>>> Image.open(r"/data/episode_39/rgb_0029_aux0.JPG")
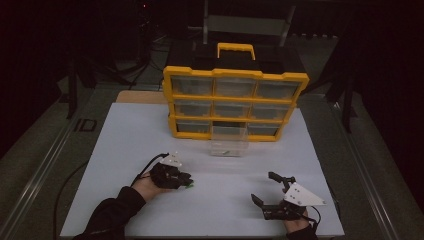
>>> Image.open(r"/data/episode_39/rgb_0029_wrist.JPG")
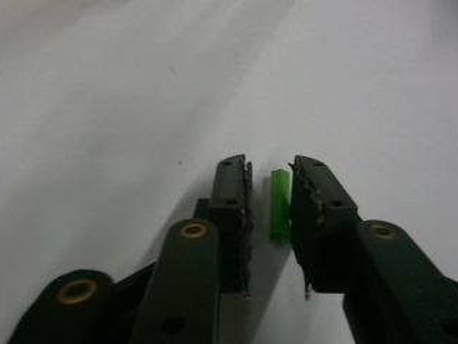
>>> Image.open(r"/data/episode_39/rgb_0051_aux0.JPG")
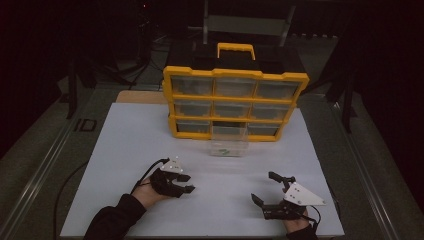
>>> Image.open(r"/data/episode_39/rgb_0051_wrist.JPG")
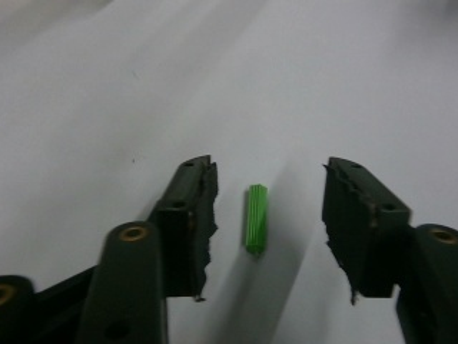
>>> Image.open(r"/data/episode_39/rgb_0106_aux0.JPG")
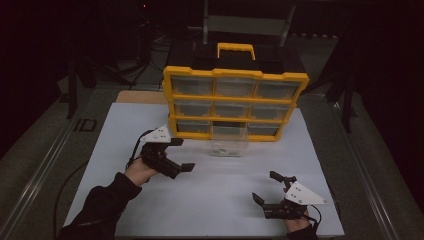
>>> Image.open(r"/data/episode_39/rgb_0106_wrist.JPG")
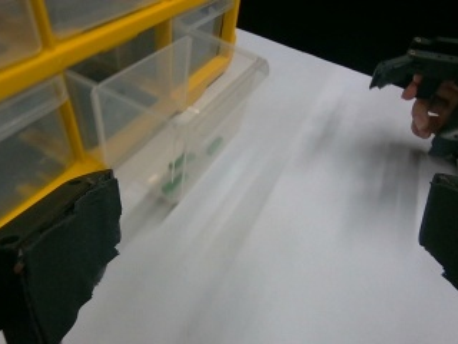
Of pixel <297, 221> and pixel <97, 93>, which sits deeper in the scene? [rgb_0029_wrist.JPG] That would be pixel <97, 93>.
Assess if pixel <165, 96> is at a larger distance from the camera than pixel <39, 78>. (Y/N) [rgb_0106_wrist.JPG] Y
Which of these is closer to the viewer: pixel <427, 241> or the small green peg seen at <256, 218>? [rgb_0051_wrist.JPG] That would be pixel <427, 241>.
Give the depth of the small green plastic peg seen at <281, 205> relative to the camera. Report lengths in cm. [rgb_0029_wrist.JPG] Around 9.4 cm.
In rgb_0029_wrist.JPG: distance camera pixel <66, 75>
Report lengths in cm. 12.5 cm from the camera.
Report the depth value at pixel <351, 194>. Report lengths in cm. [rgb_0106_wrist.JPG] 31.3 cm.
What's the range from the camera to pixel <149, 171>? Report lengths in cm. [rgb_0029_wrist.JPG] Roughly 11.3 cm from the viewpoint.
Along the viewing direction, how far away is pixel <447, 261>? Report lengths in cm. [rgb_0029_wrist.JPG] Its depth is about 11.5 cm.
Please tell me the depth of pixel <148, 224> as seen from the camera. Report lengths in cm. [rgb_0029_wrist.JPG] About 10.4 cm.
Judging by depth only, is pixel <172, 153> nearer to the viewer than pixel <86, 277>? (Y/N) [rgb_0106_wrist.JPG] N
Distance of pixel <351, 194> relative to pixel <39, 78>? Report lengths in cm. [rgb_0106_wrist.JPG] I'd say 27.9 cm.
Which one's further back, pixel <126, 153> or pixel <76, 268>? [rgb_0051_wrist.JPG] Pixel <126, 153> is further.
